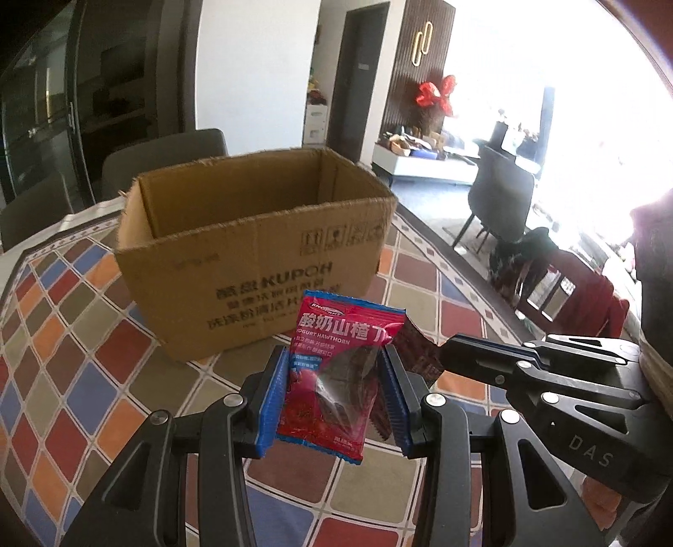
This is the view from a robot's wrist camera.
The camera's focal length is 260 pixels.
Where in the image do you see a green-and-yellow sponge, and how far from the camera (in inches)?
This image doesn't seem to have a green-and-yellow sponge in it.
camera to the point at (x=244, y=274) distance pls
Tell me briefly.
It's roughly 7.5 in from the lens.
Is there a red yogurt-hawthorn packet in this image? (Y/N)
Y.
